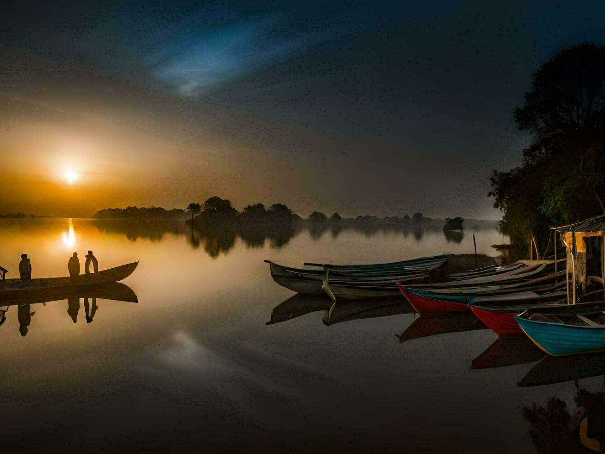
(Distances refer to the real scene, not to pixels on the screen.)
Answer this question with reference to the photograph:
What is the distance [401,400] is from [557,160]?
18.4m

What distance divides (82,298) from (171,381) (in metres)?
11.9

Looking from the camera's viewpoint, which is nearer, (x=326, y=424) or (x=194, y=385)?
(x=326, y=424)

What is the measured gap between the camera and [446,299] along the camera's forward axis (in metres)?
13.9

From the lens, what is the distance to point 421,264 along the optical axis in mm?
22277

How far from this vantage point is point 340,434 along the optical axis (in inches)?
267

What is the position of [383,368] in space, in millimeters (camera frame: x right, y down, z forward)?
(2075, 3626, 9946)

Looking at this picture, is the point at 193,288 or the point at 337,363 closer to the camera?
the point at 337,363

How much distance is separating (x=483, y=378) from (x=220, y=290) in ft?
48.9

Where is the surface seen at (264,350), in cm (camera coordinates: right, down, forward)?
(-113, 362, 1135)

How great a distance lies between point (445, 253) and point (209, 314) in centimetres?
3586

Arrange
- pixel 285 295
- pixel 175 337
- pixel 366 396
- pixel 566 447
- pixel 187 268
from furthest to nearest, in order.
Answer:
1. pixel 187 268
2. pixel 285 295
3. pixel 175 337
4. pixel 366 396
5. pixel 566 447

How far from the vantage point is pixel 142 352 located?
36.9 ft

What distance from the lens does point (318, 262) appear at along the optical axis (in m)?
35.8

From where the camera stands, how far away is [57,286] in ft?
58.9

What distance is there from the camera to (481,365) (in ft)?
32.5

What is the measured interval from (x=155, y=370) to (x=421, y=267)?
15.3 meters

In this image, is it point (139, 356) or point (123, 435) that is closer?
point (123, 435)

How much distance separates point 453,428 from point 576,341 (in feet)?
14.4

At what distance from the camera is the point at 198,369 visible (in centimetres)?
991

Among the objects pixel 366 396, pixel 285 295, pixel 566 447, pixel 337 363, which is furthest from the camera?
pixel 285 295

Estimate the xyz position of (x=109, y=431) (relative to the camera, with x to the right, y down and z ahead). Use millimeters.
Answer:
(-3515, 3727, 7018)

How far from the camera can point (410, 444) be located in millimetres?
6440
